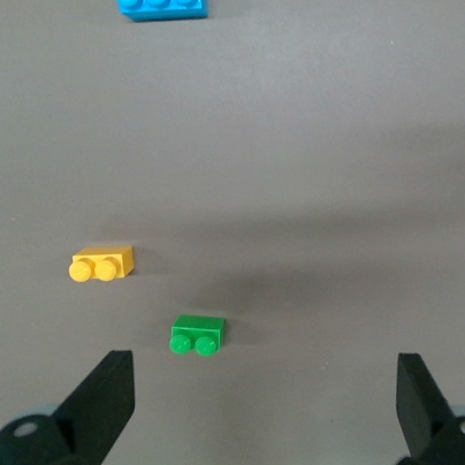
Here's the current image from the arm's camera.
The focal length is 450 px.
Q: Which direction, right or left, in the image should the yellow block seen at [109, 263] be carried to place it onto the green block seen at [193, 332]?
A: right
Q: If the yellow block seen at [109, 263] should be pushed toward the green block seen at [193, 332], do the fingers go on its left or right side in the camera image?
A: left
